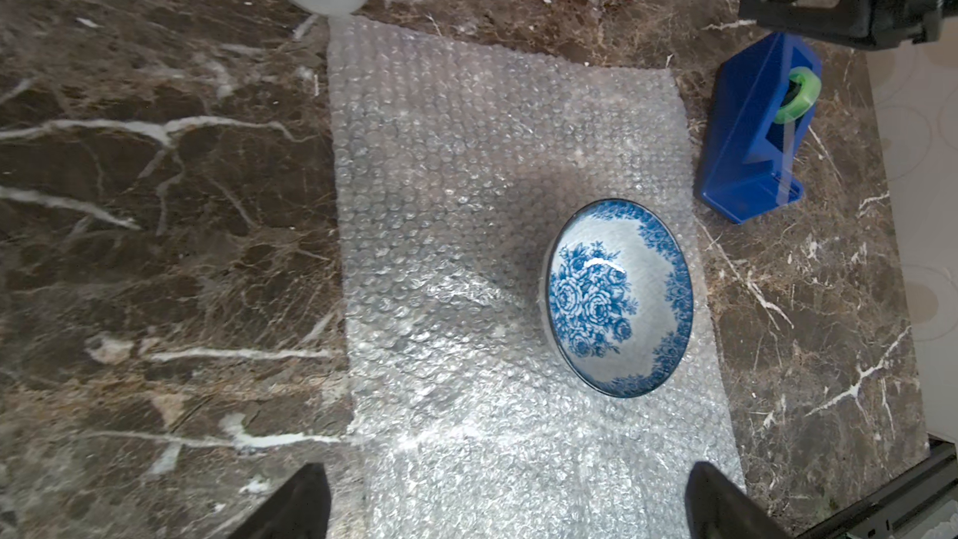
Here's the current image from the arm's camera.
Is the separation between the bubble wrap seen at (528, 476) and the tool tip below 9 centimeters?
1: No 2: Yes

1

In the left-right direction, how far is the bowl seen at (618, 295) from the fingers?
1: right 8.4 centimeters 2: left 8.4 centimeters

1

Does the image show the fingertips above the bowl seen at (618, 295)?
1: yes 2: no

2

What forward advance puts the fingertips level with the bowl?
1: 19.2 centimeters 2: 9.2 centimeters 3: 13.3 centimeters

1

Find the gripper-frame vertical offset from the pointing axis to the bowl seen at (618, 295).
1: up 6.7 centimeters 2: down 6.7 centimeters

2

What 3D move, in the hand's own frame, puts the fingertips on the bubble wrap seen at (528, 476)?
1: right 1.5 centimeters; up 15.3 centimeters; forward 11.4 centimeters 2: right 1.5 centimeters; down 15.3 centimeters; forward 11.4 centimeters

2

